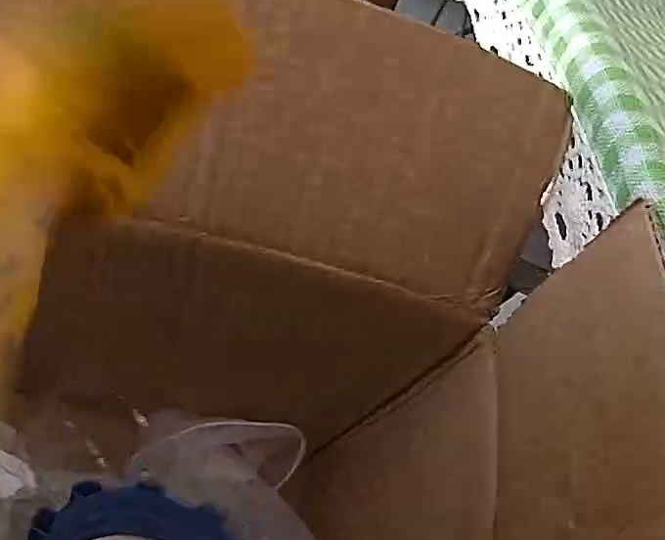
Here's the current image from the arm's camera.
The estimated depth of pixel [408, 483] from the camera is 22.4 cm.
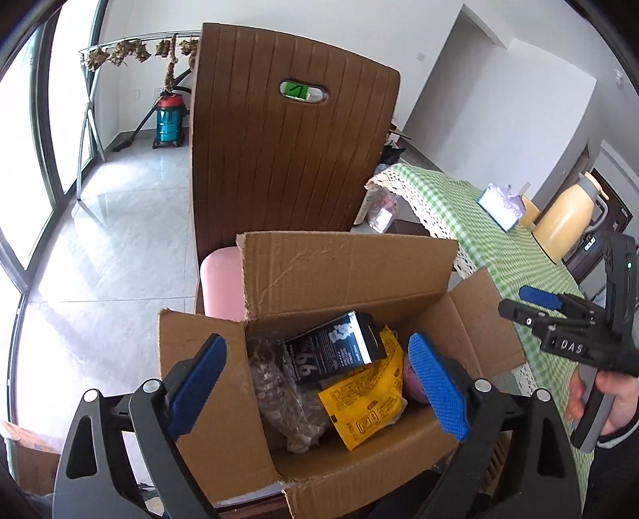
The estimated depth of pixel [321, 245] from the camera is 23.6 cm.
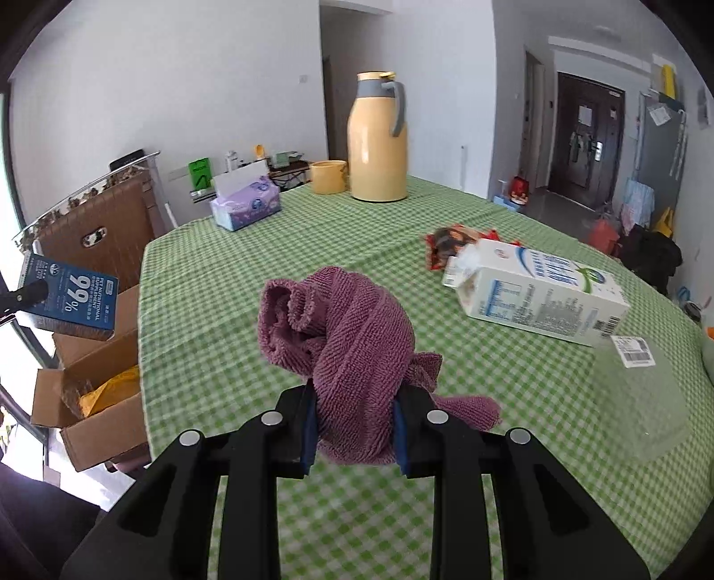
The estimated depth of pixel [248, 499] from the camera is 4.5 cm.
